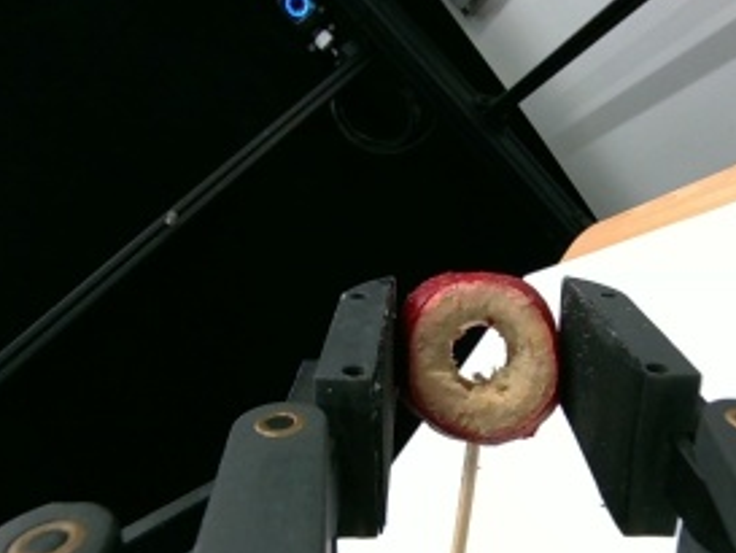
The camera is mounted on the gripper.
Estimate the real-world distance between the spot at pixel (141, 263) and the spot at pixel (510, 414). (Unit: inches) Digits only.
48.0

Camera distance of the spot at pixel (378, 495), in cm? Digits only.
7.8

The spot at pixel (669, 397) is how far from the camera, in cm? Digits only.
6.9

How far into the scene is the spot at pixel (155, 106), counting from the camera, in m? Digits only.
1.280

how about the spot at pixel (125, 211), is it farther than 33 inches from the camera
yes

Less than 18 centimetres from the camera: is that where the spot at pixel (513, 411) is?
yes

